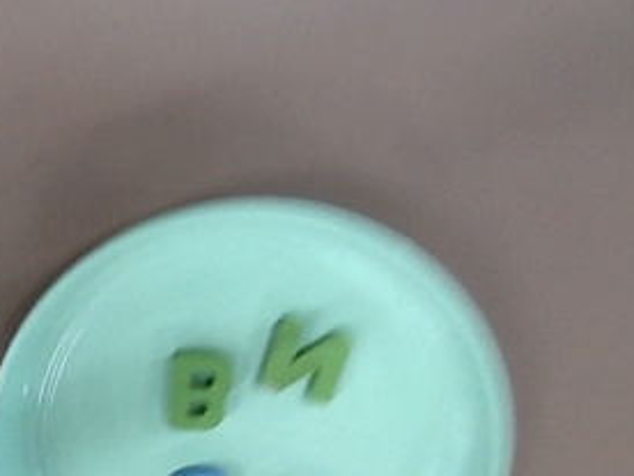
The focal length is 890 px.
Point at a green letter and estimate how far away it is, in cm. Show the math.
Pixel: (320, 362)
Edges: (270, 348), (340, 370)
Span in pixels = √((340 - 270)² + (370 - 348)²) = 73 px
Real span ≈ 2.9 cm
Distance = focal length · real span / span in pixels = 890 · 2.9 / 73 = 35.4 cm
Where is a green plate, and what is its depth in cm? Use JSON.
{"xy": [412, 431], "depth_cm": 35.6}
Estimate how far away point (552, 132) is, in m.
0.338
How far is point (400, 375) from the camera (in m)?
0.351
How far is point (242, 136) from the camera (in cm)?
33.5
